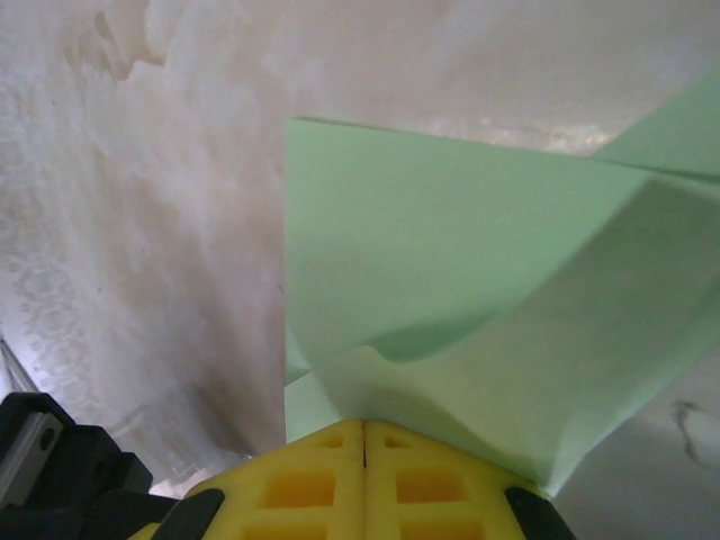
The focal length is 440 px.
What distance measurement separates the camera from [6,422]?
119mm

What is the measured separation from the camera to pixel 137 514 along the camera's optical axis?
0.110 metres

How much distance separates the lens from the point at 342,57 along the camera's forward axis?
74mm

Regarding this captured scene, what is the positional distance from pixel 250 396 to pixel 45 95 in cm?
16.9

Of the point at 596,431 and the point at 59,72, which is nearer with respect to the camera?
the point at 596,431

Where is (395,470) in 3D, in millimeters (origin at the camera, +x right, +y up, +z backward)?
(6, -31, -69)

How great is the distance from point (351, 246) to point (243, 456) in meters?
0.094

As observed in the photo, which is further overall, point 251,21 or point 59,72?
point 59,72

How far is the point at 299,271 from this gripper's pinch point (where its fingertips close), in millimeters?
39

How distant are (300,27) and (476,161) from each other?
1.67 inches

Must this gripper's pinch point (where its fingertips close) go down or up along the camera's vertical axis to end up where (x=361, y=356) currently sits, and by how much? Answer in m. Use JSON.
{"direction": "up", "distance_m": 0.019}

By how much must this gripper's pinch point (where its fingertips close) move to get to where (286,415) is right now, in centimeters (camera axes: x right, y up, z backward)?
(-1.9, 0.0, -1.8)

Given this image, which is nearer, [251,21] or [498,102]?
[498,102]

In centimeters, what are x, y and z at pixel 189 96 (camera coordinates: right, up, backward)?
(-4.3, 4.5, -11.0)

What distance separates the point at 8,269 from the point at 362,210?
0.438m

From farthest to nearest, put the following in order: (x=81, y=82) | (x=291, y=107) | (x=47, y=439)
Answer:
1. (x=81, y=82)
2. (x=47, y=439)
3. (x=291, y=107)

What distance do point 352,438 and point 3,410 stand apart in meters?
0.106

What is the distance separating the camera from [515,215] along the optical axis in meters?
0.061

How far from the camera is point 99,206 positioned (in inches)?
7.03

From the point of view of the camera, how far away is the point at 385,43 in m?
0.068

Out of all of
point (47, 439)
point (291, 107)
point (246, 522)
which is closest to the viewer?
point (246, 522)

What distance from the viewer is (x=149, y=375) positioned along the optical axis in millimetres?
188

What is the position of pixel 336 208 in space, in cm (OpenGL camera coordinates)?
(-0.4, 1.3, -8.4)

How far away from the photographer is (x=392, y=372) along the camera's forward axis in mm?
84

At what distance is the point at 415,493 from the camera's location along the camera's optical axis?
72mm

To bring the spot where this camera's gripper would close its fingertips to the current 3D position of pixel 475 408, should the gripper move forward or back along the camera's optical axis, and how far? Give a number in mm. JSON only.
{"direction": "back", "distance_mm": 20}

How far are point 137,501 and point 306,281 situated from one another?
0.242 ft
